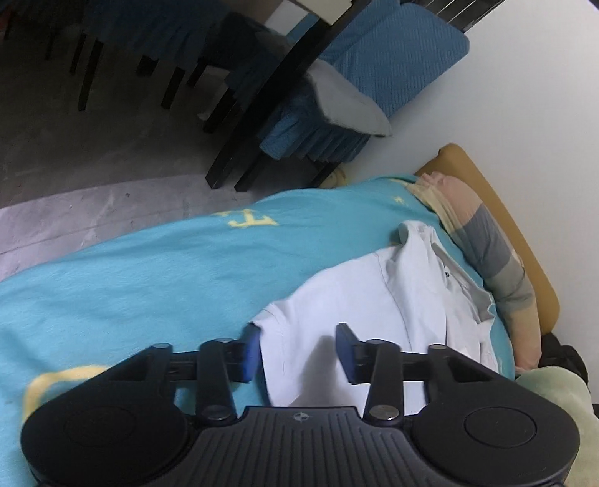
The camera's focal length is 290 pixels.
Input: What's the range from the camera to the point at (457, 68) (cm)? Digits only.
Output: 87.7
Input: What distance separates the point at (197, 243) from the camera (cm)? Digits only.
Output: 20.0
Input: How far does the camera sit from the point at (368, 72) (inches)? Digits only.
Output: 35.4
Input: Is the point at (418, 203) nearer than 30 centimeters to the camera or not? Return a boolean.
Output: false
